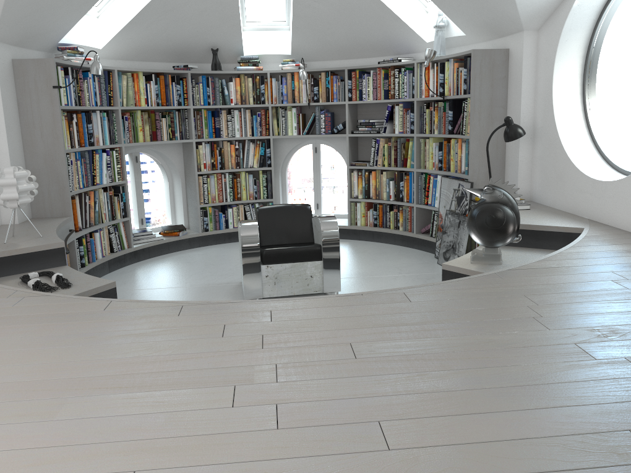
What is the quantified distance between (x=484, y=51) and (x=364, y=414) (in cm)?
423

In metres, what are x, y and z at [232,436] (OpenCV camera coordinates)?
(-0.22, 0.52, 1.45)

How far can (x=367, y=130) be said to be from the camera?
633cm

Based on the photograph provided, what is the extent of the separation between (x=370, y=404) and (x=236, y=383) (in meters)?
0.43

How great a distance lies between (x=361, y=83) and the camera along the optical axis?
627 cm

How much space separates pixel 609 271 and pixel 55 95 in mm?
4372

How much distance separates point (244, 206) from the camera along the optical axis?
22.3 feet

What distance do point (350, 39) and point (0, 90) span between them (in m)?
3.65

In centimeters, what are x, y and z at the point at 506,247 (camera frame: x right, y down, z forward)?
(140, 8, 402)

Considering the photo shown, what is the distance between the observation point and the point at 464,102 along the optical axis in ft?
17.0

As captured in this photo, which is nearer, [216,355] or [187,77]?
[216,355]

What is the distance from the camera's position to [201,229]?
655 centimetres

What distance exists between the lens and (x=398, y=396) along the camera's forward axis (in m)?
1.63

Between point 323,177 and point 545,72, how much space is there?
2679 centimetres

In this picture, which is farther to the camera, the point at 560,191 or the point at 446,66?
the point at 446,66

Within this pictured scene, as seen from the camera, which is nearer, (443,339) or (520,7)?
(443,339)

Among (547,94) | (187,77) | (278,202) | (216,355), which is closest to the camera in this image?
(216,355)

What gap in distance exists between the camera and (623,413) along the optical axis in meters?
1.50

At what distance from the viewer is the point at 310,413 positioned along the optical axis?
1548mm

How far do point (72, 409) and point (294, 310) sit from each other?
0.99 metres

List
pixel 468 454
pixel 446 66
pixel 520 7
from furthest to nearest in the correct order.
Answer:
pixel 446 66
pixel 520 7
pixel 468 454

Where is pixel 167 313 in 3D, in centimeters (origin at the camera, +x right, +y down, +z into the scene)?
(-63, 33, 237)

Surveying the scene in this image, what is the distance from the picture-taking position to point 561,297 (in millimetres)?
2418
